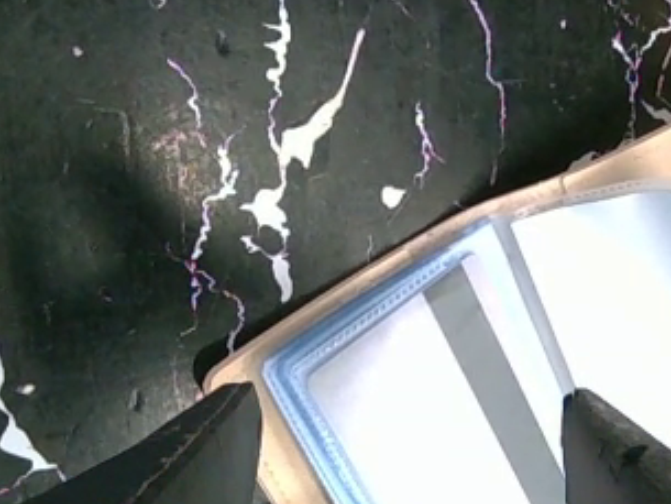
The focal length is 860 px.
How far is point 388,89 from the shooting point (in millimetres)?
203

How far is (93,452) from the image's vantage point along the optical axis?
0.630ft

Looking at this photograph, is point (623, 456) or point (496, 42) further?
point (496, 42)

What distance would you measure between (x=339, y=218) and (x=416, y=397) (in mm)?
46

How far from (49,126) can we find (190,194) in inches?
1.23

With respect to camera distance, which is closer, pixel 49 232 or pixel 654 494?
pixel 654 494

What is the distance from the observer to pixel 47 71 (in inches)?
7.00

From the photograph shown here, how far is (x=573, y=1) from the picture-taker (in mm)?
217

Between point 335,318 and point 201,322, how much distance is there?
30 mm

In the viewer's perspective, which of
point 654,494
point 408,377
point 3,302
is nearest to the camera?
point 654,494

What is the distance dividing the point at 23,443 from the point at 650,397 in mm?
152

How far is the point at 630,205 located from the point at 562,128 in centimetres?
3.5

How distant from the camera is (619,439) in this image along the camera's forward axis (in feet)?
0.364

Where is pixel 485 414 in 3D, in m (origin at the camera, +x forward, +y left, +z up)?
(0.213, -0.038, -0.041)

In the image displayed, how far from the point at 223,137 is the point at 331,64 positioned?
30 mm

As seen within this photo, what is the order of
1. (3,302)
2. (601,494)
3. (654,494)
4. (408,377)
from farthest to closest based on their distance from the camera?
(408,377) > (3,302) > (601,494) > (654,494)

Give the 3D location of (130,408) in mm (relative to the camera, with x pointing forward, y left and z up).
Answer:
(193, 45, -35)

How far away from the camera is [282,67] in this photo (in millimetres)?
194

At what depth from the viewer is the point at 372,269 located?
20.8 centimetres

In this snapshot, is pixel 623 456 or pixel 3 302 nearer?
pixel 623 456

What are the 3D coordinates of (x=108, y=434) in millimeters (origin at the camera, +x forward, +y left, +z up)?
(193, 50, -41)

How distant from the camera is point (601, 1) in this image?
0.220 metres

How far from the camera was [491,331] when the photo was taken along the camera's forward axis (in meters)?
0.211
